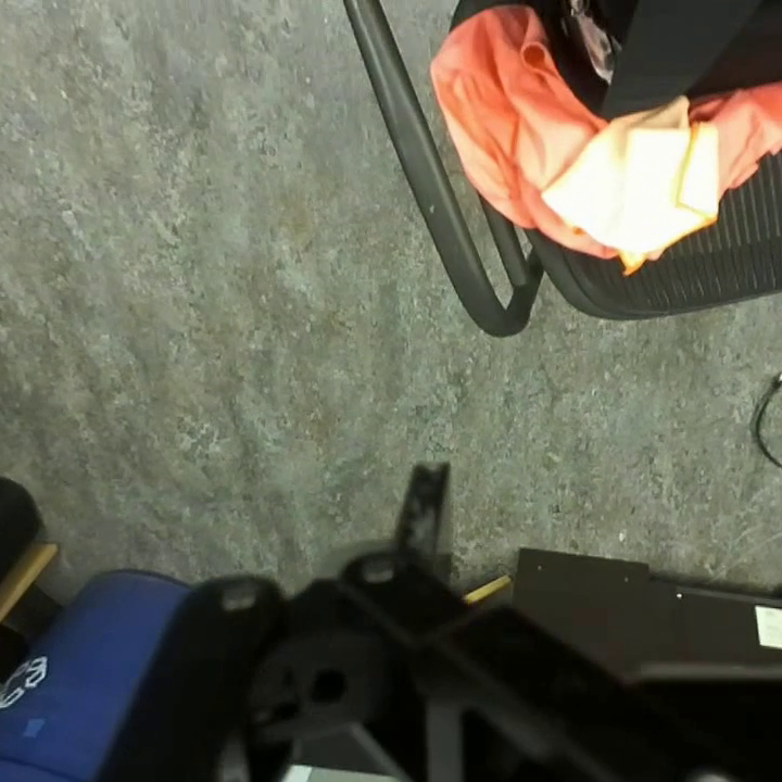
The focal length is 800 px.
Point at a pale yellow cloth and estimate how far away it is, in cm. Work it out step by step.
Pixel: (635, 193)
Edges: (594, 238), (708, 124)
Size in the image = sqrt((708 - 594)**2 + (238 - 124)**2) = 161 px
Physical size ~ 13.9 cm
Distance = focal length * physical size / size in the image = 800 * 13.9 / 161 = 69.1 cm
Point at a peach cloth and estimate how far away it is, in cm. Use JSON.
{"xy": [519, 123], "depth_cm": 74.4}
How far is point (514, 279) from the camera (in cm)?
91.1
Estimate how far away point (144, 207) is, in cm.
151.3
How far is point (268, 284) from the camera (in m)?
1.569
